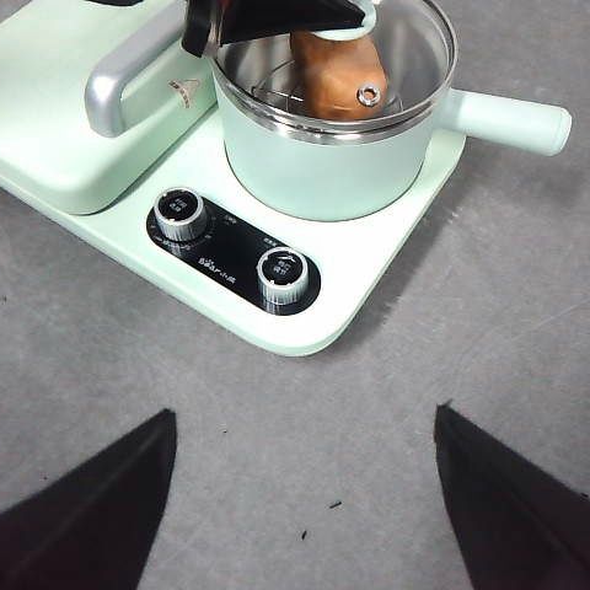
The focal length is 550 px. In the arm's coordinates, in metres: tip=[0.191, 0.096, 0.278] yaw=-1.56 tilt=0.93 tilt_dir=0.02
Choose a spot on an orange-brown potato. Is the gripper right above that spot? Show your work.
Orange-brown potato: at (326, 66)
Spot straight below the gripper: (309, 564)
Offset right in the image ≈ 0.010 m
Offset up in the image ≈ 0.266 m
Image right, in the arm's axes = (cos(yaw), sin(yaw)) = (cos(-1.56), sin(-1.56)) = (0.011, -1.000)
Image up, in the arm's axes = (-sin(yaw), cos(yaw)) = (1.000, 0.011)
Move = offset right × image right + offset up × image up = 0.010 × (0.011, -1.000) + 0.266 × (1.000, 0.011) = (0.266, -0.007) m
Target = tip + move = (0.191, 0.096) + (0.266, -0.007) = (0.457, 0.089) m
Length of the move = √(0.266² + (-0.007)²) = 0.266 m
Lined up (within 0.02 m)? 0.266 ≥ 0.02, so no
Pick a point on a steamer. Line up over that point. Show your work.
Steamer: at (331, 154)
Spot straight below the gripper: (309, 564)
Offset right in the image ≈ 0.012 m
Offset up in the image ≈ 0.207 m
Image right, in the arm's axes = (cos(yaw), sin(yaw)) = (cos(-1.56), sin(-1.56)) = (0.011, -1.000)
Image up, in the arm's axes = (-sin(yaw), cos(yaw)) = (1.000, 0.011)
Move = offset right × image right + offset up × image up = 0.012 × (0.011, -1.000) + 0.207 × (1.000, 0.011) = (0.207, -0.010) m
Target = tip + move = (0.191, 0.096) + (0.207, -0.010) = (0.398, 0.086) m
Length of the move = √(0.207² + (-0.010)²) = 0.207 m
Lined up already (within 0.02 m)? 0.207 ≥ 0.02, so no
